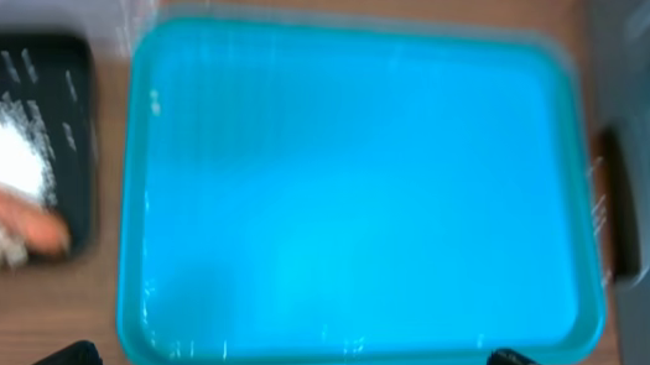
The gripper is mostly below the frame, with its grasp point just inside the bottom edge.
Operator: what's the side-to-side gap from the fingers to the carrot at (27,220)
Robot: left: 19.0 cm
Operator: Robot, how far forward along the tool axis is the carrot from your fingertips?
Robot: approximately 18.4 cm
